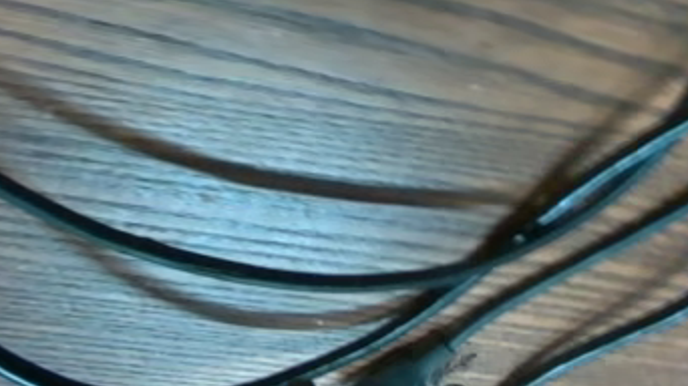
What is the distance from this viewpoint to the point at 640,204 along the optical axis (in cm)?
15.0

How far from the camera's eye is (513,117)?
0.136 m

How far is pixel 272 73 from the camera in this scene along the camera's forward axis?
130 millimetres

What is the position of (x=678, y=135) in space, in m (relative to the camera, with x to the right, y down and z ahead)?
(0.073, -0.012, 0.137)

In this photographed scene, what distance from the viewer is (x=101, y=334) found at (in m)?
0.168

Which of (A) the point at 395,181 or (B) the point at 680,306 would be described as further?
(B) the point at 680,306

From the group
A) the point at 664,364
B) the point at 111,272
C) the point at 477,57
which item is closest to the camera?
the point at 477,57

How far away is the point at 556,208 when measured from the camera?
14.8 centimetres

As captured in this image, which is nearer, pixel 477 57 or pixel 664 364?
pixel 477 57

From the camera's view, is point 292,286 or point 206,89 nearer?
point 206,89

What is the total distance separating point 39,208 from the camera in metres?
0.142

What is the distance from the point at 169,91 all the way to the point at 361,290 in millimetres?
66

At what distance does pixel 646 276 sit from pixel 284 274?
0.300 feet

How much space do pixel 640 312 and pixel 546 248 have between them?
37mm

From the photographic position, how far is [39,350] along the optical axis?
6.71 inches

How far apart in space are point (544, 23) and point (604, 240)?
0.059 meters

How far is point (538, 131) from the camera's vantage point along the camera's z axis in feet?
0.454

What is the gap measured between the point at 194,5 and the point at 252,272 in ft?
0.211

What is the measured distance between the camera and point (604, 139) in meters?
0.140

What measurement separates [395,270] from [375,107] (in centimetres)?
4.4

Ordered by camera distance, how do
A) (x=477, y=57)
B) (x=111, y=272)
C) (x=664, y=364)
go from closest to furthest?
(x=477, y=57), (x=111, y=272), (x=664, y=364)

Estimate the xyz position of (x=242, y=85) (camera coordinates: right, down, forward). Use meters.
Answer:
(-0.020, -0.021, 0.131)

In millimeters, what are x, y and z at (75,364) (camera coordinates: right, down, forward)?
(-69, 44, 174)
